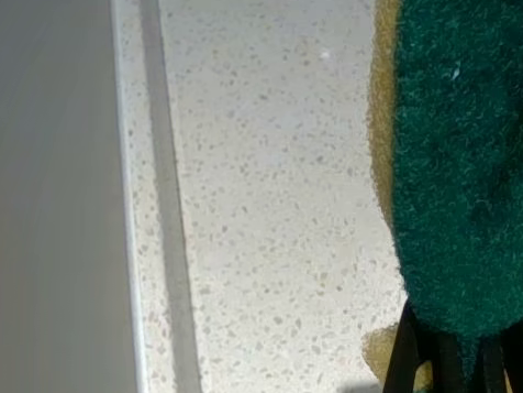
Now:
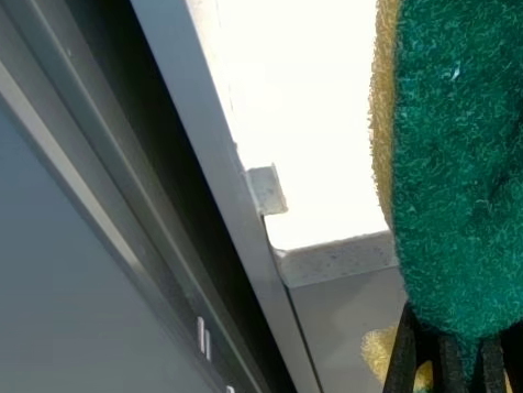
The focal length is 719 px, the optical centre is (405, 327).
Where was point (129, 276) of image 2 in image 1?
out of view
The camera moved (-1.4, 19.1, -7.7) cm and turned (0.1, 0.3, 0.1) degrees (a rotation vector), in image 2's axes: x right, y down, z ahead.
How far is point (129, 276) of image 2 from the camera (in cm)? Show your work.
In image 1: out of view, so can't triangulate
Depth by eye ≈ 27.6 cm
